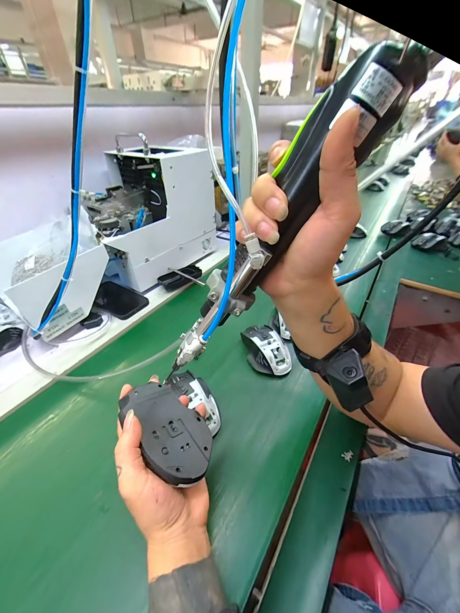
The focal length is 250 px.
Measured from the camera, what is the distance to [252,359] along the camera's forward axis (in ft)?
1.487

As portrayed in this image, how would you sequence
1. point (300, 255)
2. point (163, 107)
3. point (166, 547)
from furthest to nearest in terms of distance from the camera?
point (163, 107), point (166, 547), point (300, 255)

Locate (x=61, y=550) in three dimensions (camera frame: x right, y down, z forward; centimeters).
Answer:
(-18.3, 26.4, 27.1)

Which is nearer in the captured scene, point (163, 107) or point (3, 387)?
point (3, 387)

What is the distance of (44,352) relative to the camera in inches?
19.15

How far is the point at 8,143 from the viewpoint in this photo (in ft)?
1.640

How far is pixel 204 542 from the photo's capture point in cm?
22.4

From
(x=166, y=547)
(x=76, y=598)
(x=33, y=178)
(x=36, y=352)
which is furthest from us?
(x=33, y=178)

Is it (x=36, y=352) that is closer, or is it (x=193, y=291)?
(x=36, y=352)

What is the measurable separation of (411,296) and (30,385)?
2.895 ft

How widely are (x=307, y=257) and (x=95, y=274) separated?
1.507ft

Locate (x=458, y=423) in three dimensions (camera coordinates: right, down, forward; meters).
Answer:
(0.225, 0.116, 0.247)

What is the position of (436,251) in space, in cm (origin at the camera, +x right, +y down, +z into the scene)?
(64.5, -17.2, 78.3)

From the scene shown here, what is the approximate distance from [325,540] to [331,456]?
8.8 cm

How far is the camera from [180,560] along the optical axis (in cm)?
20.5

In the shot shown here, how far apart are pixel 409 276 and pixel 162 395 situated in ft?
2.464

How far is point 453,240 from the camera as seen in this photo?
2.647ft

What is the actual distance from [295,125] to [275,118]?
219mm

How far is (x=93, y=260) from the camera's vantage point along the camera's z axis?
1.605 feet

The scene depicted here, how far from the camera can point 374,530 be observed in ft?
1.433

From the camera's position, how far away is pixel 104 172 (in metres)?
0.649

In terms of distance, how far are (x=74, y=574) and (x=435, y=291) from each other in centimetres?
84.1
